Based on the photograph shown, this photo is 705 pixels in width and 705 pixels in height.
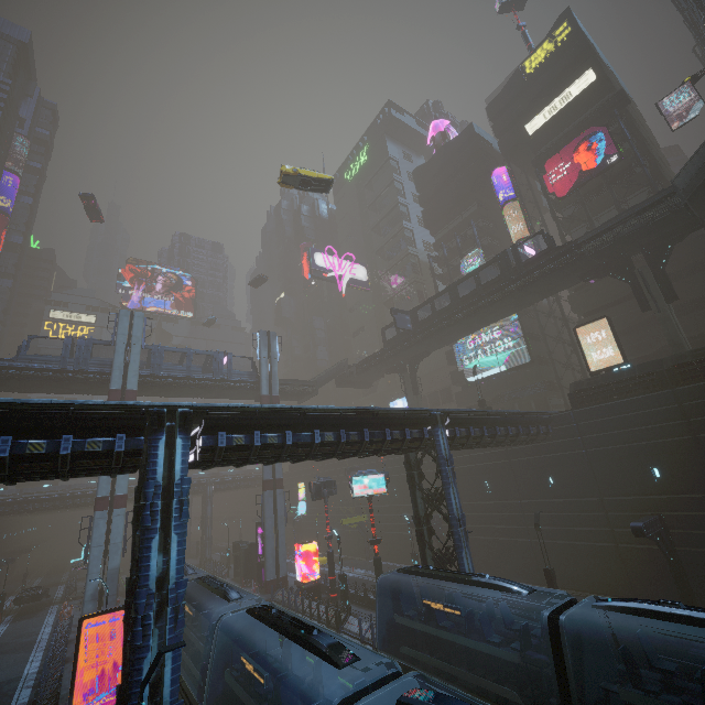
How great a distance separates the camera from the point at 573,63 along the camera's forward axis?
39906 millimetres

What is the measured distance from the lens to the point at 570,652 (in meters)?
9.50

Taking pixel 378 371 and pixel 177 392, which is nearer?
pixel 177 392

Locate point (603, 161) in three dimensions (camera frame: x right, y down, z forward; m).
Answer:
(24.42, -18.62, 34.34)

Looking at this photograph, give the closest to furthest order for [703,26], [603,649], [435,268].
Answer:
[603,649] → [703,26] → [435,268]

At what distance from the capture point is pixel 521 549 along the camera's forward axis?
1099 inches

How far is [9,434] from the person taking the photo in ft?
32.8

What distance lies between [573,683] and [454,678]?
529cm

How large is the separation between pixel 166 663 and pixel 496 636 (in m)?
10.3

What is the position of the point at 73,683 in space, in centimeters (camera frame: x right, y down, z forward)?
(-1131, 1341, 1428)

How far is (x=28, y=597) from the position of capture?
36188 millimetres

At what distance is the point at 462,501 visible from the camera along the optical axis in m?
33.3

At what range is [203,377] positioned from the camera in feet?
123

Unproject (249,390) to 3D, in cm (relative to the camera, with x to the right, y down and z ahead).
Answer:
(-1190, 439, 4072)

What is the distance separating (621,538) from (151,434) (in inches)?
1106

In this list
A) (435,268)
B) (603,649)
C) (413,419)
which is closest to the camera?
(603,649)

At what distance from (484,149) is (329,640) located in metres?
57.2

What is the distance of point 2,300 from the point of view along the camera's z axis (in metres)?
78.6

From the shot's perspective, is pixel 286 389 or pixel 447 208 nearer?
pixel 286 389

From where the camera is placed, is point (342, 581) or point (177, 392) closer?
point (342, 581)

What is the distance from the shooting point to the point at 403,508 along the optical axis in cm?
3884

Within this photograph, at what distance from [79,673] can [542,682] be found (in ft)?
86.1

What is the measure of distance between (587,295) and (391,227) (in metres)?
43.7
